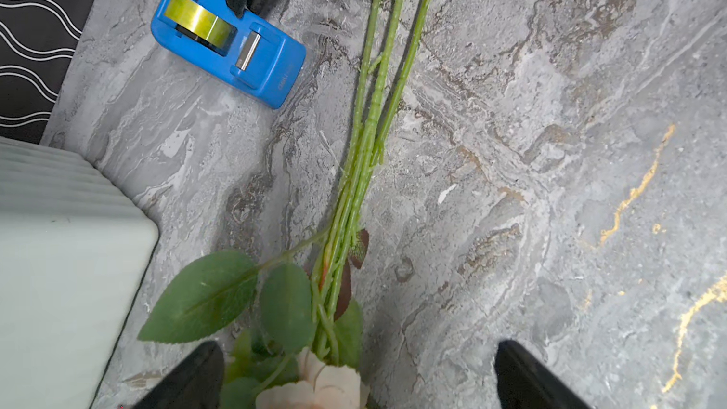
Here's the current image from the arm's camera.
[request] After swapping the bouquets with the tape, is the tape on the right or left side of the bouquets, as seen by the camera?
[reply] right
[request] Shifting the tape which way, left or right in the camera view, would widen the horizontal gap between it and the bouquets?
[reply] left
